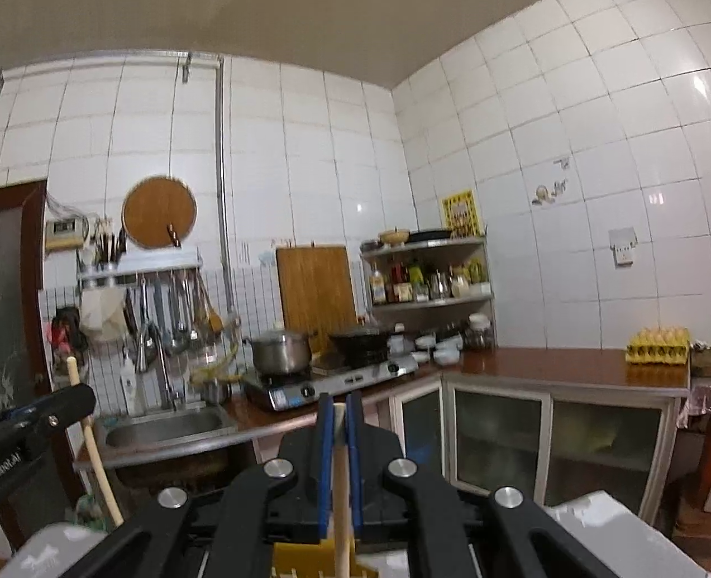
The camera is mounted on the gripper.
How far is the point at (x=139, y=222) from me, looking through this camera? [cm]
134.2

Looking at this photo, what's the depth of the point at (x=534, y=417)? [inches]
45.5

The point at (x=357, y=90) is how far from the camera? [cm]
222.8

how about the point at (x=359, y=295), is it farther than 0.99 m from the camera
yes

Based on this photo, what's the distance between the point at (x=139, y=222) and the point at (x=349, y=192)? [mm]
1235

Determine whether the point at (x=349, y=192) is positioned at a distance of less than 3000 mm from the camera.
yes

